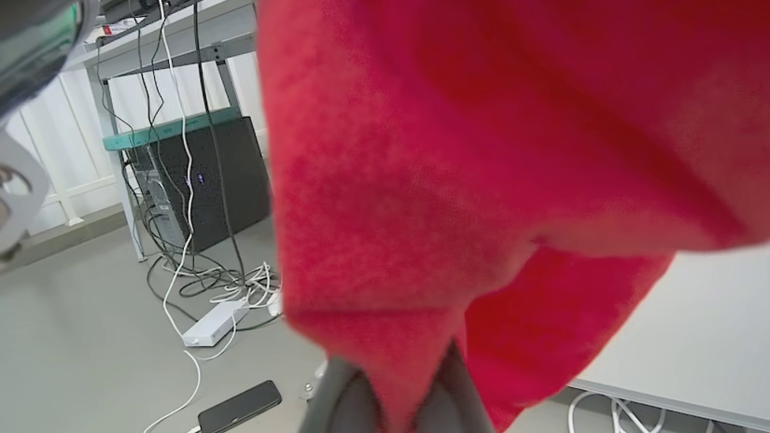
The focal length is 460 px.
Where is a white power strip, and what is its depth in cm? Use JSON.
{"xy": [203, 337], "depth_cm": 120.6}
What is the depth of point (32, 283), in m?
2.00
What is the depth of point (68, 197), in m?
2.33
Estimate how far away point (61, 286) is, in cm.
186.9
